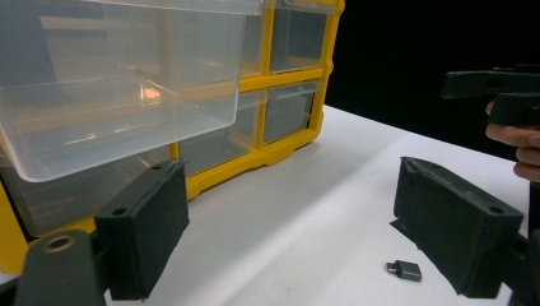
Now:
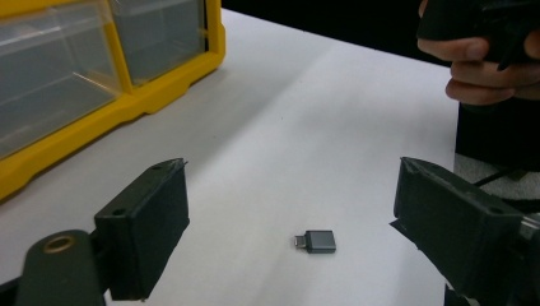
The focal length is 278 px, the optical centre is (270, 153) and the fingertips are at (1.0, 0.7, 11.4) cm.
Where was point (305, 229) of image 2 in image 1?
[395, 259]
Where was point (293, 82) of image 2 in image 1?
[373, 158]
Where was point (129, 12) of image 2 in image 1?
[276, 97]
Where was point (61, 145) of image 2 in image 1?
[217, 176]
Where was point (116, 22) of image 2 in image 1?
[267, 102]
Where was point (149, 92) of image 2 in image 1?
[271, 150]
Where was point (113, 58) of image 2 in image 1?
[257, 124]
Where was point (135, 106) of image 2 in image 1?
[261, 158]
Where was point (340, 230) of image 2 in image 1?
[424, 264]
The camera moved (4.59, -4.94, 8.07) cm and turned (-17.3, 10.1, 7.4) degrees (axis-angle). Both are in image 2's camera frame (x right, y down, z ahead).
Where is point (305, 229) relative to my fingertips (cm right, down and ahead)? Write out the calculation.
Match in image 1: (395, 259)
Lens distortion: small
Corrected for the turn = (395, 259) rotated by (17.3, -10.1, -7.4) degrees = (341, 155)
Shift in y = 155 − 229 = -74 px
Pixels from centre = 155 − 153 = 2 px
Depth = (focal length × move down − pixels from centre × move ahead) / shift = (278 × (-4.94) − 2 × 8.07) / (-74) = (-1373.32 − 16.14) / (-74) = -1389.46 / (-74) = 18.8 cm
Right of the camera = (x − centre x) × depth / focal length = (305 − 270) × 18.8 / 278 = 2.4 cm
Down from the camera = (y − centre y) × depth / focal length = (229 − 153) × 18.8 / 278 = 5.1 cm
Offset = (right, down, depth) − fingertips = (2.4, 5.1, 18.8) − (1.0, 0.7, 11.4) = (1.4, 4.4, 7.4) cm
Is that point where the fingertips would close? no
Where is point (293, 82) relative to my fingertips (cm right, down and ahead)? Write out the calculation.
Match in image 1: (373, 158)
Lens distortion: small
Corrected for the turn = (373, 158) rotated by (17.3, -10.1, -7.4) degrees = (318, 63)
Shift in x = 318 − 293 = 25 px
Pixels from centre = 318 − 270 = 48 px
Depth = (focal length × move right − pixels from centre × move ahead) / shift = (278 × 4.59 − 48 × 8.07) / 25 = (1276.02 − 387.36) / 25 = 888.66 / 25 = 35.5 cm
Right of the camera = (x − centre x) × depth / focal length = (293 − 270) × 35.5 / 278 = 2.9 cm
Down from the camera = (y − centre y) × depth / focal length = (82 − 153) × 35.5 / 278 = -9.1 cm
Offset = (right, down, depth) − fingertips = (2.9, -9.1, 35.5) − (1.0, 0.7, 11.4) = (1.9, -9.8, 24.1) cm
Is that point where the fingertips would close? no
